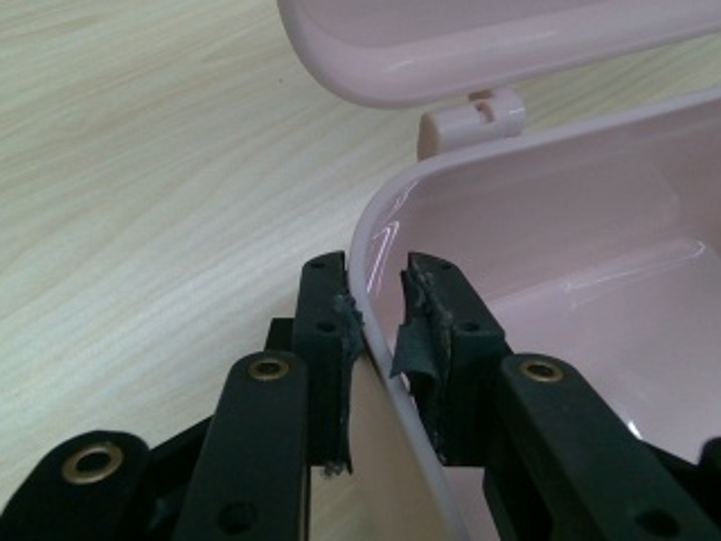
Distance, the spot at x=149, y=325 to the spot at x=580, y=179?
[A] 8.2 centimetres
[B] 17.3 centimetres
B
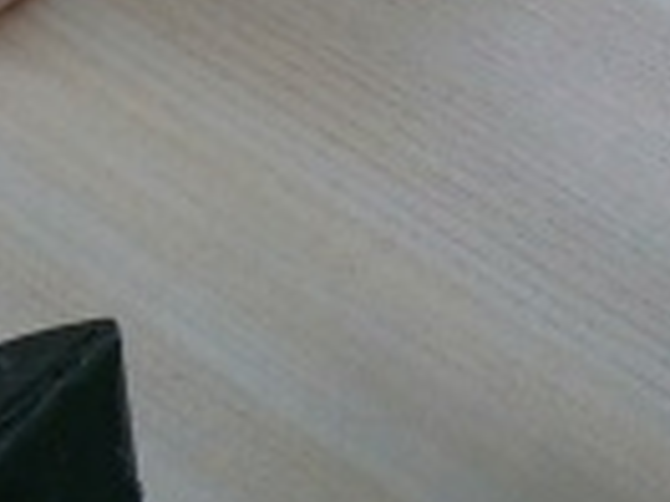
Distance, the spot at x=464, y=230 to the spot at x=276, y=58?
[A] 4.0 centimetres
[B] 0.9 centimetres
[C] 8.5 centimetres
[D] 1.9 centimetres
A
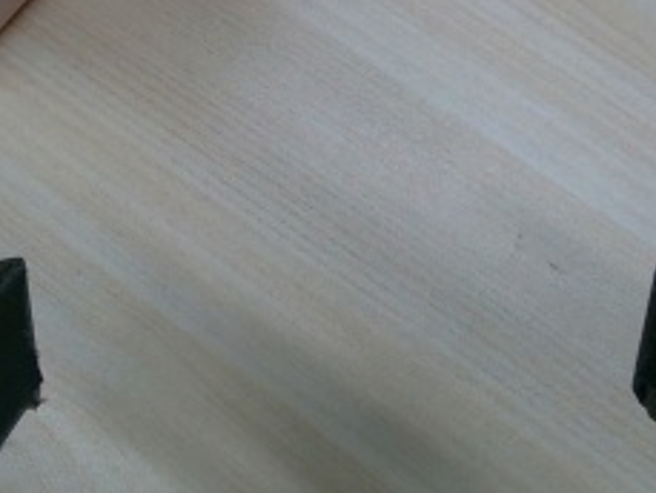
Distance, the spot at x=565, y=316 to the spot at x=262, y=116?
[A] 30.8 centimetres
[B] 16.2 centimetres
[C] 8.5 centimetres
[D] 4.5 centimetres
C
